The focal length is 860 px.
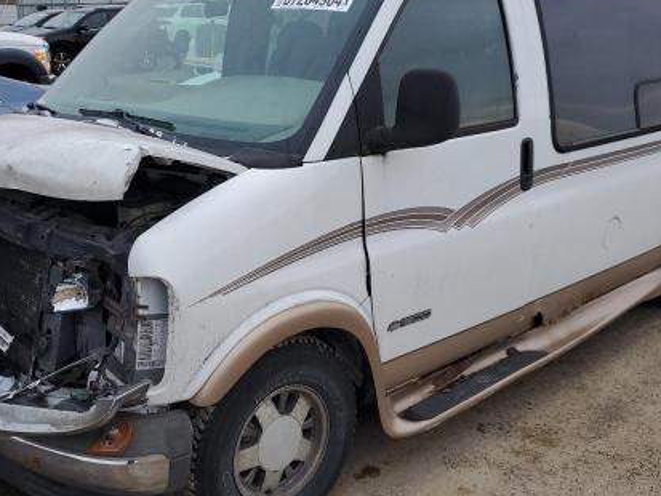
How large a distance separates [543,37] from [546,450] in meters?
1.91

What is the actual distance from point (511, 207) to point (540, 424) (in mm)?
1146

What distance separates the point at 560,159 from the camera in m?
4.16

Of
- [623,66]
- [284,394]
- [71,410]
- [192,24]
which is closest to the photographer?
[71,410]

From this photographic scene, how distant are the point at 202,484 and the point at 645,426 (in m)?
2.43

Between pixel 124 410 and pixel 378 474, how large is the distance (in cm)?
146

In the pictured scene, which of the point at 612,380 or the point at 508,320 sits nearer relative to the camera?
the point at 508,320

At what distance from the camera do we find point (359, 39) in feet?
10.6

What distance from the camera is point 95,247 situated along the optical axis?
275 cm

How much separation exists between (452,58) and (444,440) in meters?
1.75

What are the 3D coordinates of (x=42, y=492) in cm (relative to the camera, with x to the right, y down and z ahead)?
(-97, 82, 287)

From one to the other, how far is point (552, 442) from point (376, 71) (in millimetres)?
2001

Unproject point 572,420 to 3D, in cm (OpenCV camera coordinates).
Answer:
(120, 85, 437)

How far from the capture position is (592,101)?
14.4ft

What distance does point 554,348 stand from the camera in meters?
4.35

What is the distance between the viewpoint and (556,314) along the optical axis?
4474 millimetres

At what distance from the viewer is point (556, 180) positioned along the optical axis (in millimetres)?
4152

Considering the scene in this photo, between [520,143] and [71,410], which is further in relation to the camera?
[520,143]

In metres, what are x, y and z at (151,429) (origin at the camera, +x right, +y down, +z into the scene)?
(-0.56, 0.57, 2.68)

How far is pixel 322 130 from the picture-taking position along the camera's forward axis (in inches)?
121

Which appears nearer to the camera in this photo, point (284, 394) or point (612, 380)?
point (284, 394)

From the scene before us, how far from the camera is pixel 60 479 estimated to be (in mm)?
2736

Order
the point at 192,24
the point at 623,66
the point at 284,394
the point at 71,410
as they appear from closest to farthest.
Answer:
1. the point at 71,410
2. the point at 284,394
3. the point at 192,24
4. the point at 623,66
